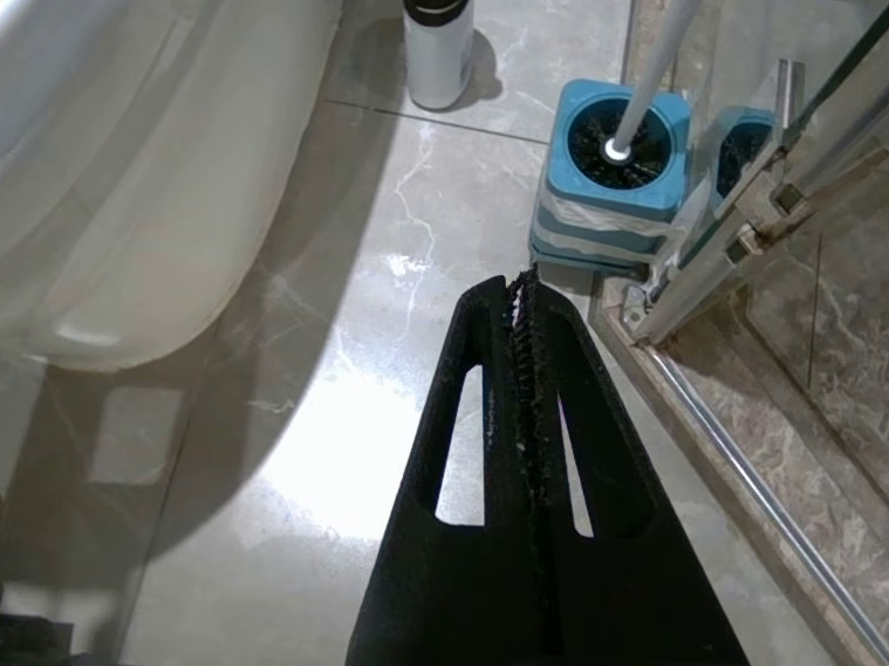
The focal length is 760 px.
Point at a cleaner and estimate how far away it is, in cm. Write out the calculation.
Location: (436, 36)
Edge pixels: (404, 14), (473, 14)
Apparent size = 473 − 404 = 69 px
Physical size ≈ 5.7 cm
Distance = focal length × physical size ÷ apparent size = 760 × 5.7 ÷ 69 = 62.8 cm
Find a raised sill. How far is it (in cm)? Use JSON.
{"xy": [798, 551], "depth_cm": 58.0}
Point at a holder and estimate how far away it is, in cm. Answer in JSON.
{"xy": [610, 200], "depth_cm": 53.7}
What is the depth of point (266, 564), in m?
0.620
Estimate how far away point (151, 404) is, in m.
0.657
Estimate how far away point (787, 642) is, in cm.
60.1
